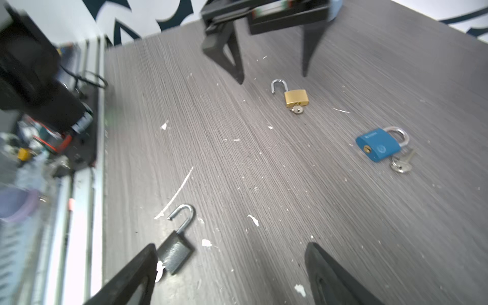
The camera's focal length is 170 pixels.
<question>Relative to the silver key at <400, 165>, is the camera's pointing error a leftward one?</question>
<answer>yes</answer>
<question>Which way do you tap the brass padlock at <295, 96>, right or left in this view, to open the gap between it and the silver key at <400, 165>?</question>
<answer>left</answer>
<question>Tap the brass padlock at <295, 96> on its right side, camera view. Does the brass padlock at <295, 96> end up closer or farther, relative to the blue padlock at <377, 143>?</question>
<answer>farther</answer>
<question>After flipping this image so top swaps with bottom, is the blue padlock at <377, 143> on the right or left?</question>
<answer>right</answer>
